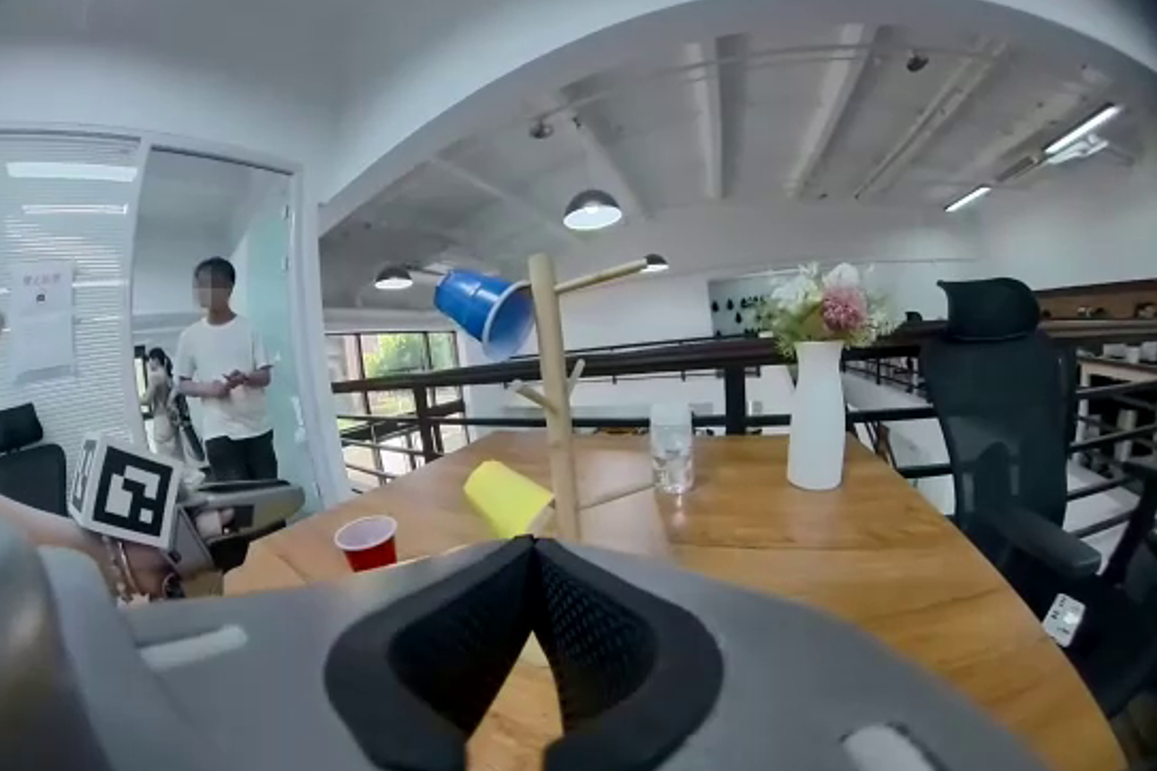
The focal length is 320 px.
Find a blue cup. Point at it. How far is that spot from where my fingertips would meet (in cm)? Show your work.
Where the fingertips would meet: at (517, 530), depth ≈ 10.7 cm
Blue cup: at (494, 308), depth ≈ 23.5 cm
Forward = object depth − fingertip depth = 23.5 − 10.7 = 12.8 cm
Right of the fingertips ≈ -2.5 cm
Down from the fingertips ≈ -10.6 cm
Total distance = √(forward² + right² + down²) = √(12.8² + (-2.5)² + (-10.6)²) = 16.8 cm
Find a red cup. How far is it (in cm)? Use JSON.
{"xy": [378, 547], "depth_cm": 30.4}
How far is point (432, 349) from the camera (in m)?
6.642
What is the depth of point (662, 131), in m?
3.233
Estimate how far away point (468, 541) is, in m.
0.430
